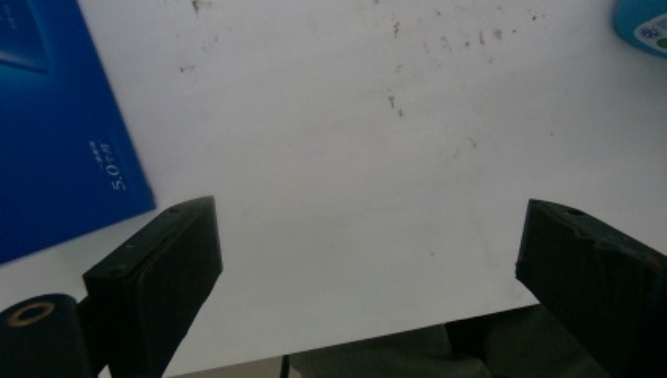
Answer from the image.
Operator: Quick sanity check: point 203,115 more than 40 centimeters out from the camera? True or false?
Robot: False
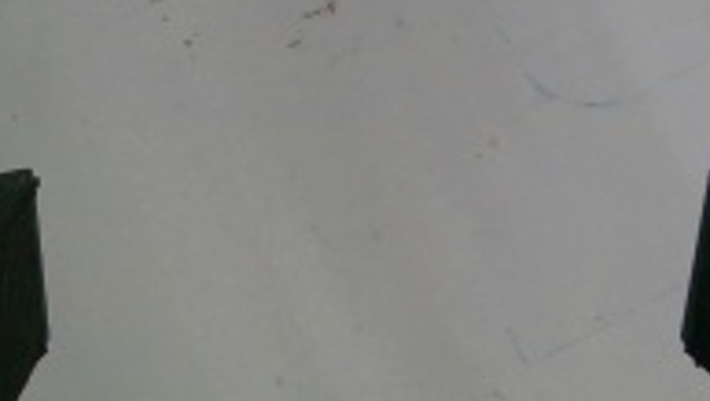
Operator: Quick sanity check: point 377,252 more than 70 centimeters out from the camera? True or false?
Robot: False
